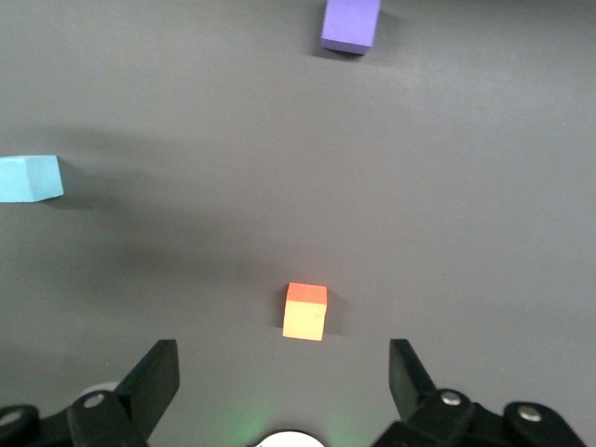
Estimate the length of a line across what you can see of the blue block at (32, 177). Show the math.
True size ≈ 6.6 cm
Edges: (32, 155), (32, 202)
Apparent size = 202 − 155 = 47 px
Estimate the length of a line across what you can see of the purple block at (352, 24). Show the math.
True size ≈ 6.3 cm
Edges: (323, 21), (375, 28)
Apparent size = √((375 − 323)² + (28 − 21)²) = 52 px
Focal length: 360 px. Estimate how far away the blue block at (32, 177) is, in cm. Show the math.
Depth = focal length × true size ÷ apparent size = 360 × 6.6 ÷ 47 = 50.6 cm
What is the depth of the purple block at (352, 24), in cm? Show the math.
Depth = focal length × true size ÷ apparent size = 360 × 6.3 ÷ 52 = 43.6 cm
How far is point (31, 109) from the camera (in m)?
0.53
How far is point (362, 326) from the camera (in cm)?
59.8
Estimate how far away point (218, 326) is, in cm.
61.0
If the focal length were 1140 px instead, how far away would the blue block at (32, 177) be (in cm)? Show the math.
Depth = focal length × true size ÷ apparent size = 1140 × 6.6 ÷ 47 = 160.1 cm
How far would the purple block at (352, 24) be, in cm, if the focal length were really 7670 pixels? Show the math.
Depth = focal length × true size ÷ apparent size = 7670 × 6.3 ÷ 52 = 929.2 cm
